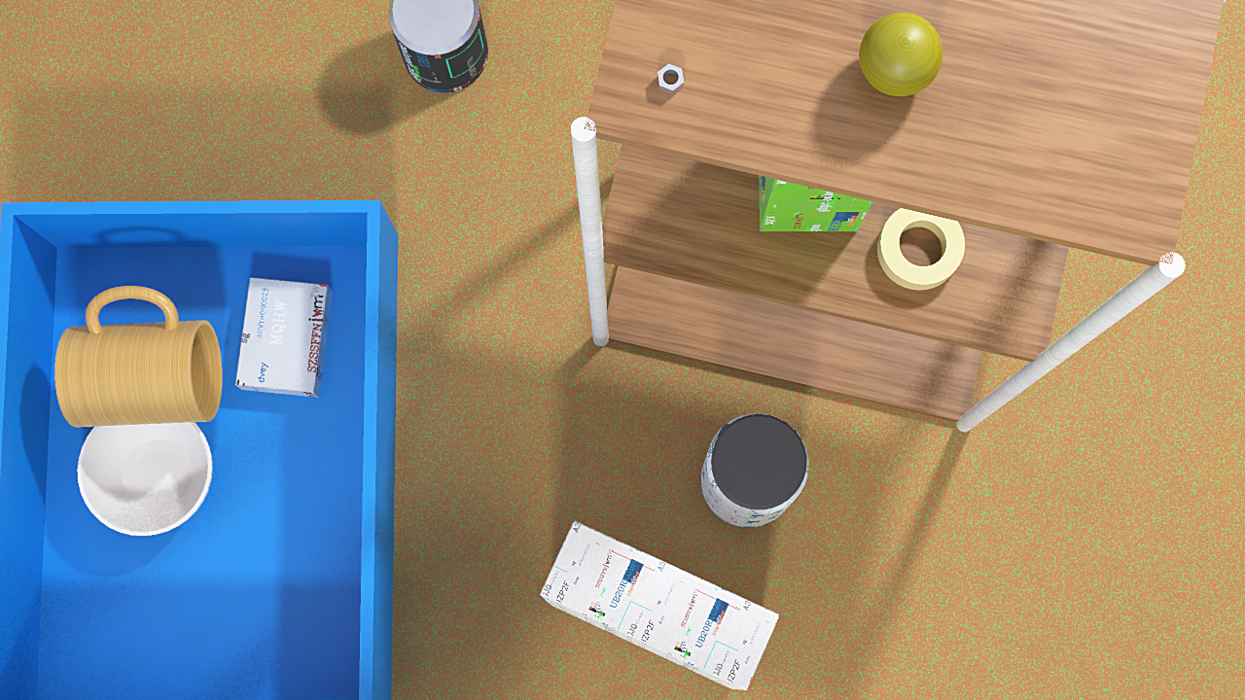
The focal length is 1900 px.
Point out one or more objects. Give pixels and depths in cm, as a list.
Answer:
- mug (138, 367): 147.5 cm
- bowl (145, 475): 158.2 cm

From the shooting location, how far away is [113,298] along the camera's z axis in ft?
4.859

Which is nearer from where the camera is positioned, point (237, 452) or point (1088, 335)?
point (1088, 335)

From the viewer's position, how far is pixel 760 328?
5.243ft

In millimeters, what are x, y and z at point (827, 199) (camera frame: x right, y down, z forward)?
(131, -96, 1214)

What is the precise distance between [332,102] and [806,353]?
0.463 m

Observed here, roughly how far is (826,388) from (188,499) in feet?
1.763

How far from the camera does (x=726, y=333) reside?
1597 millimetres

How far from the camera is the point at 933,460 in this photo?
1.589m

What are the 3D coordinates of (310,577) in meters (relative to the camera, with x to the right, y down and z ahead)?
(-0.258, 0.188, 1.572)

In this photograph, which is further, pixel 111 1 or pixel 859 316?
pixel 111 1

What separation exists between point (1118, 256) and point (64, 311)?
0.958 m

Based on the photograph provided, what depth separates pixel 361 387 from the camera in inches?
62.94

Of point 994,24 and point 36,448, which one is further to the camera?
point 36,448

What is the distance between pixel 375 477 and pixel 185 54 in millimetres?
442

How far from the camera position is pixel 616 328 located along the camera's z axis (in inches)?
62.94

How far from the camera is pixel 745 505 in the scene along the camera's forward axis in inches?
56.65

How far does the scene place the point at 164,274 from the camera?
5.301ft
